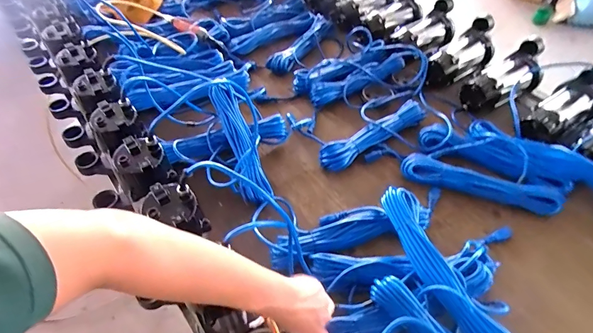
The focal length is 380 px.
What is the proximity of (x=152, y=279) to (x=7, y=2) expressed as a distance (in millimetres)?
2302

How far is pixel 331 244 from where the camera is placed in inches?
30.94

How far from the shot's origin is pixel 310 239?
2.545 ft

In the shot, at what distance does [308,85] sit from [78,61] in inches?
23.75

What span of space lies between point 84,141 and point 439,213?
0.925 metres

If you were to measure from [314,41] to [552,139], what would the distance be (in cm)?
76.7

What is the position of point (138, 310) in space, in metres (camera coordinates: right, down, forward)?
(-0.640, 0.582, 1.489)

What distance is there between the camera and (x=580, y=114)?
105.2 centimetres

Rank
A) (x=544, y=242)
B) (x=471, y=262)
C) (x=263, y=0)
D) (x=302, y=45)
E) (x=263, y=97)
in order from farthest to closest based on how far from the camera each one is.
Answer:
(x=263, y=0) > (x=302, y=45) > (x=263, y=97) > (x=544, y=242) > (x=471, y=262)

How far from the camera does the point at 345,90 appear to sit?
1.142m

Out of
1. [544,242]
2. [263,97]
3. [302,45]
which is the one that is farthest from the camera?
[302,45]

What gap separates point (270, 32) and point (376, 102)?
50.3 cm

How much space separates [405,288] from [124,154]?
542 millimetres

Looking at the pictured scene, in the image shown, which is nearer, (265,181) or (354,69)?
(265,181)

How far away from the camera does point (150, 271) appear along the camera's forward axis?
0.343m

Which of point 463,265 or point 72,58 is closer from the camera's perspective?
point 463,265

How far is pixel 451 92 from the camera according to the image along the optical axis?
123.3 centimetres

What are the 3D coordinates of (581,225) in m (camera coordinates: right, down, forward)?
(0.631, 0.131, 0.857)

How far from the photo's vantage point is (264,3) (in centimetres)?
147.8

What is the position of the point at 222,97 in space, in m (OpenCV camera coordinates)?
(-0.193, -0.180, 0.978)

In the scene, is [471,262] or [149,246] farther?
[471,262]

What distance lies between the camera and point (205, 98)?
43.47 inches

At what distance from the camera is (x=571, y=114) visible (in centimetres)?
104.5
